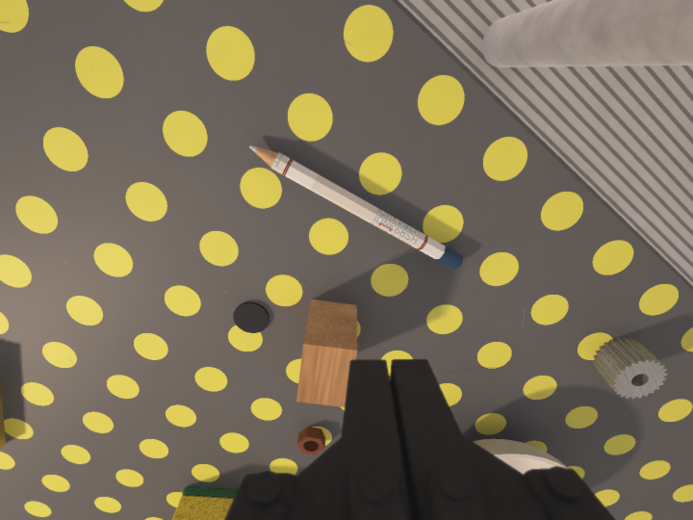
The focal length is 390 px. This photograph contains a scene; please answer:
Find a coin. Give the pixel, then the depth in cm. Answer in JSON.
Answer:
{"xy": [251, 317], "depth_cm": 21.9}

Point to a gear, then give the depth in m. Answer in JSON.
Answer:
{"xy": [629, 368], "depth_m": 0.208}

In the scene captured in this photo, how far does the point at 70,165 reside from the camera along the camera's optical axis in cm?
18.4

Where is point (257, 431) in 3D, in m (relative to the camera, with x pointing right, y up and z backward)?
(-0.060, -0.116, -0.263)

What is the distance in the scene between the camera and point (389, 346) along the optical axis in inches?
9.01

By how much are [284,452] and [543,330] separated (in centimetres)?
18.9

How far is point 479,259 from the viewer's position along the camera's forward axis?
7.99 inches

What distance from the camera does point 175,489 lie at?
11.48 inches

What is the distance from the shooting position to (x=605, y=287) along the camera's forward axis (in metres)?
0.21

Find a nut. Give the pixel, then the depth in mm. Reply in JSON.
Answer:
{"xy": [308, 440], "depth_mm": 253}

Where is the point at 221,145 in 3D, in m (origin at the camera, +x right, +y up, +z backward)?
(-0.058, 0.053, -0.179)

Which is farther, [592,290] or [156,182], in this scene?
[592,290]

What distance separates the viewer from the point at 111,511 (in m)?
0.30

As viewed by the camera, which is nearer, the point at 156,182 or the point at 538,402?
the point at 156,182

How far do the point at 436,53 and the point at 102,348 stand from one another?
0.792 feet

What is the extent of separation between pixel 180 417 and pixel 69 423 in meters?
0.08

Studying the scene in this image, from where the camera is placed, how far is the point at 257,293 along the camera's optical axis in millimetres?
214

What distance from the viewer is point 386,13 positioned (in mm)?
155

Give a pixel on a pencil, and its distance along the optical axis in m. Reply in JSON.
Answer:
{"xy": [359, 207], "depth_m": 0.183}

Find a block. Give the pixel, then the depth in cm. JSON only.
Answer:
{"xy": [327, 352], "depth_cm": 18.3}

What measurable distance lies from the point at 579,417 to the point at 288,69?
26.9 centimetres

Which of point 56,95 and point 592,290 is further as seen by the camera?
point 592,290
